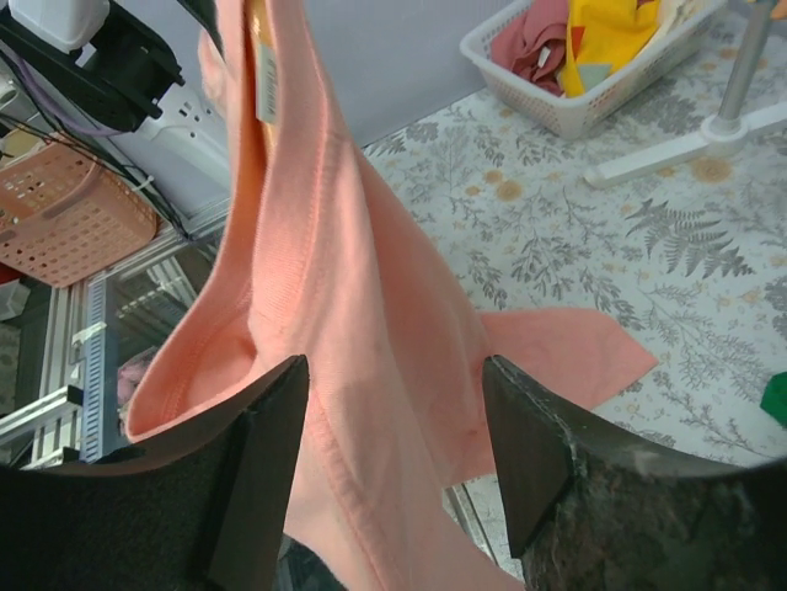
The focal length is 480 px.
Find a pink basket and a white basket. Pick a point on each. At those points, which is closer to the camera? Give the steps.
Pink basket: at (71, 218), depth ~ 79.0 cm
White basket: at (569, 117), depth ~ 66.9 cm
Comparison: 66.9 < 79.0
Answer: white basket
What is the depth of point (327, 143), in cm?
17.6
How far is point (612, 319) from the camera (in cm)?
56.9
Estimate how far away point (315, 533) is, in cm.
19.7
